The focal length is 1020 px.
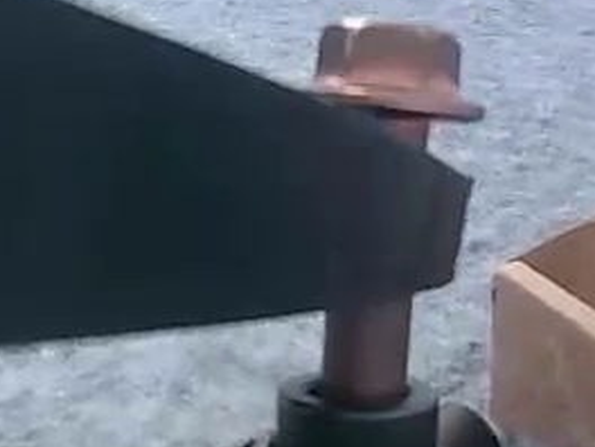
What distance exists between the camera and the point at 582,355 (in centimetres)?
18.4

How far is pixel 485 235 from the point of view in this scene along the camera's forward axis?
302 millimetres

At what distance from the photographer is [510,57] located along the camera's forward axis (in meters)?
0.413

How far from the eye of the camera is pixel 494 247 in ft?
0.975

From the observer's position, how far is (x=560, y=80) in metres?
0.395

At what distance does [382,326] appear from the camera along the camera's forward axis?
110mm

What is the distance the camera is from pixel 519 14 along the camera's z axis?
453 mm

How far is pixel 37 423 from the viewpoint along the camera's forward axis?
0.234m

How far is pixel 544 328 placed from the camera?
0.192 m
